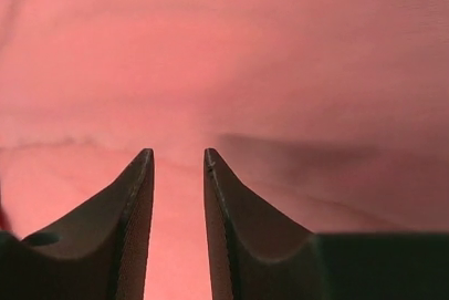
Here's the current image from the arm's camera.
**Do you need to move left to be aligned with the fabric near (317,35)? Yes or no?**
no

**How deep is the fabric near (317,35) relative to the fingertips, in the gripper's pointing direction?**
3 cm

